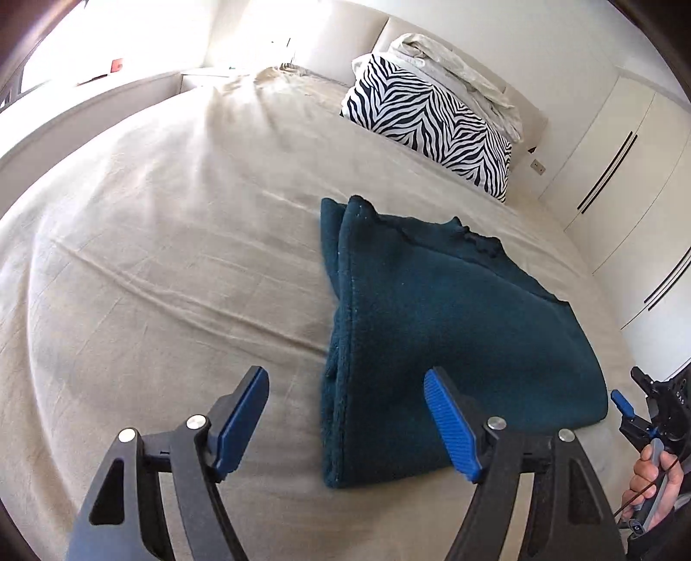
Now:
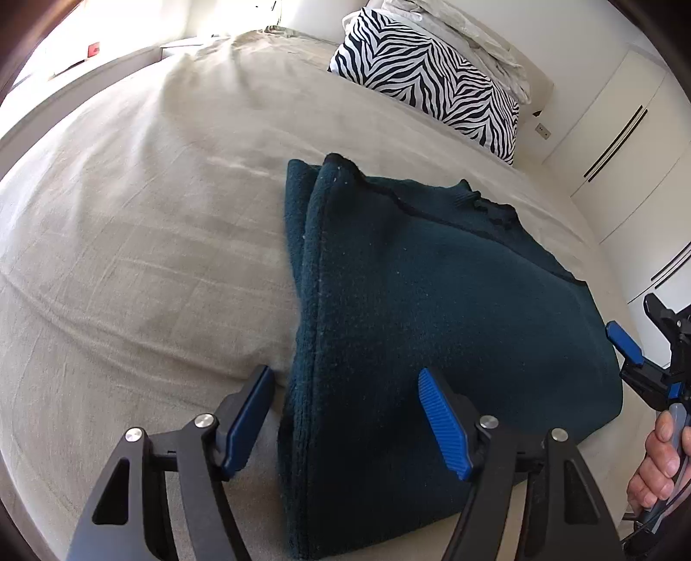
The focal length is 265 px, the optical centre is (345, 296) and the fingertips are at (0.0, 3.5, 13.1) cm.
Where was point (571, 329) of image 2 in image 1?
[549, 338]
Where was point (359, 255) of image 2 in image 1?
[376, 270]
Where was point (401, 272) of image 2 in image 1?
[406, 285]
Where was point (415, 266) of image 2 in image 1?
[415, 281]
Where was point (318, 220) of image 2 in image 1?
[347, 244]
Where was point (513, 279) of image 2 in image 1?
[493, 295]
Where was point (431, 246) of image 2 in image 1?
[429, 268]
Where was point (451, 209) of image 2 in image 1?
[445, 240]
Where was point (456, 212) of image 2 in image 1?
[449, 243]
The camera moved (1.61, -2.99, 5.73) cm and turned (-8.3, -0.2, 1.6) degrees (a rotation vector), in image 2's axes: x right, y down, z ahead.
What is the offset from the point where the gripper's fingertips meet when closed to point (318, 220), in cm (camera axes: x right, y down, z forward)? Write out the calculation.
Match in image 1: (347, 244)
Lens distortion: small
Corrected for the turn = (347, 244) rotated by (8.3, 0.2, -1.6) degrees = (346, 203)
Shift in x = 346 - 318 = 28 px
Pixels from centre = 346 - 345 = 1 px
Depth = (focal length * move right - pixels from centre * move ahead) / shift = (265 * 1.61 - 1 * 5.73) / 28 = (426.65 - 5.73) / 28 = 420.92 / 28 = 15.0 cm
Right of the camera ≈ -1.6 cm
Down from the camera ≈ -4.5 cm
From the fingertips = (right, down, depth) - fingertips = (-1.6, -4.5, 15.0) - (0.0, 3.5, 13.1) = (-1.6, -8.0, 1.9) cm
Would the fingertips close on that exact spot? no
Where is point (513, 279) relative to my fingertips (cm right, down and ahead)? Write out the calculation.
Match in image 1: (493, 295)
Lens distortion: large, but it mostly cancels out here
Corrected for the turn = (493, 295) rotated by (8.3, 0.2, -1.6) degrees = (495, 252)
Shift in y = 252 - 279 = -27 px
Pixels from centre = 252 - 296 = -44 px
Depth = (focal length * move down - pixels from centre * move ahead) / shift = (265 * (-2.99) - (-44) * 5.73) / (-27) = (-792.35 - (-252.12)) / (-27) = -540.23 / (-27) = 20.0 cm
Right of the camera ≈ 14.9 cm
Down from the camera ≈ -1.5 cm
From the fingertips = (right, down, depth) - fingertips = (14.9, -1.5, 20.0) - (0.0, 3.5, 13.1) = (14.9, -5.0, 6.9) cm
Would the fingertips close on that exact spot? no
